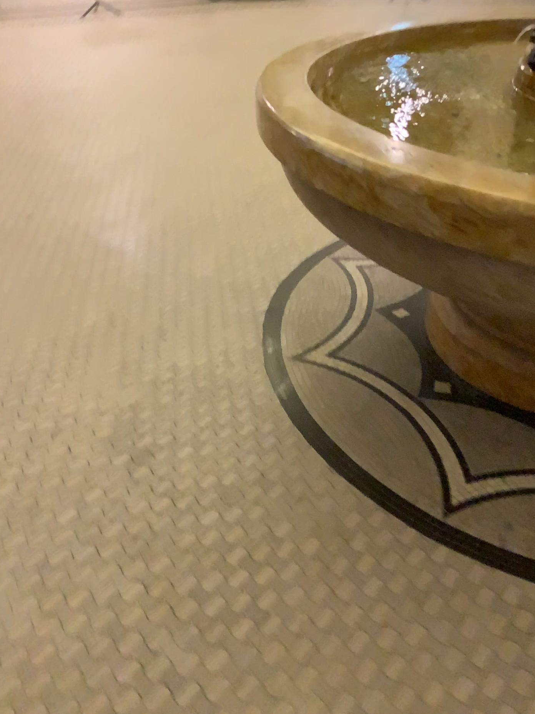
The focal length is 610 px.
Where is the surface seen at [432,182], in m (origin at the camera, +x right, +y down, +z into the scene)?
(0.27, -0.28, 0.98)

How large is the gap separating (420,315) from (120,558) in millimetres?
1257

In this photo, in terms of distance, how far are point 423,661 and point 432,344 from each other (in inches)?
40.2

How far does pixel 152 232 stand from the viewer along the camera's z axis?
273 centimetres

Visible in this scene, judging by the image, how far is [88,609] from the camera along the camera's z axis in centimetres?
127

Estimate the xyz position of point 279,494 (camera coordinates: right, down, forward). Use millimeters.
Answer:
(29, 337, 1502)

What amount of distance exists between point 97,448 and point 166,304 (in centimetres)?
73

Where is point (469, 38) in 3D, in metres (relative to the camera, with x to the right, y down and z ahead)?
(0.72, -1.13, 2.15)

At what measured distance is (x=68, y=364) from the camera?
194 centimetres

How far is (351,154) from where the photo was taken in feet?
3.62

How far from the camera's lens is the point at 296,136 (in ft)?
4.06

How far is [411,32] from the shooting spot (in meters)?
2.13

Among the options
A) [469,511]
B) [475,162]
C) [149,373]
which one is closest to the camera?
[475,162]

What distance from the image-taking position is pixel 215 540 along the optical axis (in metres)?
1.40

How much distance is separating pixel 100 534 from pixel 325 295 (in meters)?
1.20

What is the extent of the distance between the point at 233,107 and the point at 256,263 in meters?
2.47

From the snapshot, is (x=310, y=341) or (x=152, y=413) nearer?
(x=152, y=413)

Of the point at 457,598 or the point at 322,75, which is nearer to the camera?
the point at 457,598

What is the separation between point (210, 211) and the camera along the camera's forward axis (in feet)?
9.51

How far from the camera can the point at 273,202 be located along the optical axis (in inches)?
116

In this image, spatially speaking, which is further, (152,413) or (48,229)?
(48,229)

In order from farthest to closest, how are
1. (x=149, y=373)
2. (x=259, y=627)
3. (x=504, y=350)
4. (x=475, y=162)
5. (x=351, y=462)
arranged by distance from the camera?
1. (x=149, y=373)
2. (x=504, y=350)
3. (x=351, y=462)
4. (x=259, y=627)
5. (x=475, y=162)

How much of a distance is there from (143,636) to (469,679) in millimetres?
626
